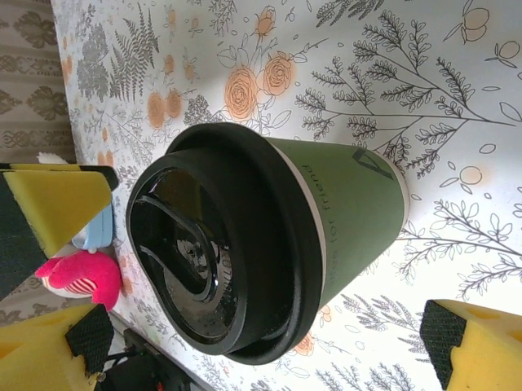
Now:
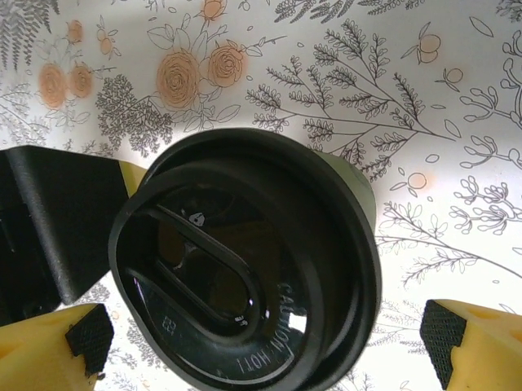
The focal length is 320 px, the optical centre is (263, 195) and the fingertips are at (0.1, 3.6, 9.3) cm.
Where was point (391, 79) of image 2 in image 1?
[434, 65]
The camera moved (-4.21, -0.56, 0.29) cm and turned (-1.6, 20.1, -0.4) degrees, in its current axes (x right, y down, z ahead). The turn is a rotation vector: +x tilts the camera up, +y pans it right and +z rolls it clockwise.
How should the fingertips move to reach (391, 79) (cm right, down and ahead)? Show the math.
Match in image 1: (434, 65)
Lens distortion: small
Corrected for the turn = (434, 65) rotated by (1.6, -20.1, 0.4) degrees = (310, 70)
Parallax in x = 310 - 391 = -81 px
Pixels from centre = 310 - 263 = 47 px
Depth = (focal length · move right - pixels from centre · move ahead) / parallax = (320 · (-4.21) - 47 · 0.29) / (-81) = (-1347.2 - 13.63) / (-81) = -1360.83 / (-81) = 16.8 cm
Right of the camera = (x - centre x) · depth / focal length = (391 - 263) · 16.8 / 320 = 6.7 cm
Down from the camera = (y - centre y) · depth / focal length = (79 - 195) · 16.8 / 320 = -6.1 cm
Offset = (right, down, depth) - fingertips = (6.7, -6.1, 16.8) - (0.1, 3.6, 9.3) = (6.6, -9.7, 7.5) cm
Would the fingertips close on that exact spot? no
